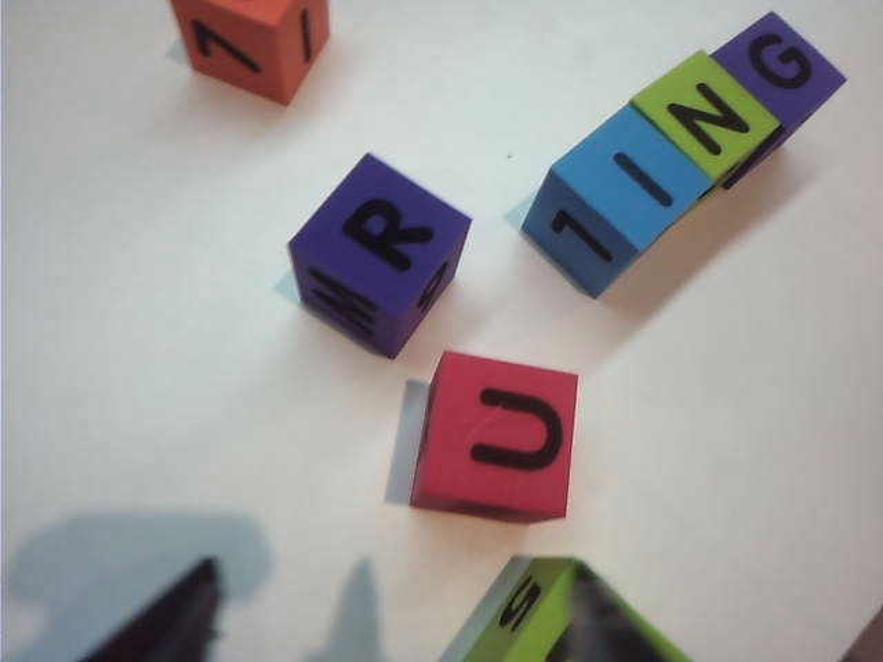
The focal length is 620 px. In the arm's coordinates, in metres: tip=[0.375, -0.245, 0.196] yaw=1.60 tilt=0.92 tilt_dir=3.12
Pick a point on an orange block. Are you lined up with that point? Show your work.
Orange block: pixel (253, 40)
Where the gripper would land if lowered vertically: (394, 598)
Gap right in the picture ≈ -0.074 m
Gap up in the picture ≈ 0.221 m
Picture right, in the arm's axes = (cos(yaw), sin(yaw)) = (cos(1.60), sin(1.60)) = (-0.029, 1.000)
Picture up, in the arm's axes = (-sin(yaw), cos(yaw)) = (-1.000, -0.029)
Move = gap right · picture right + gap up · picture up = -0.074 · (-0.029, 1.000) + 0.221 · (-1.000, -0.029) = (-0.219, -0.080) m
Goal = tip + move = (0.375, -0.245) + (-0.219, -0.080) = (0.156, -0.325) m
Distance to move = √((-0.219)² + (-0.080)²) = 0.233 m
Lined up (within 0.02 m)? 0.233 ≥ 0.02, so no
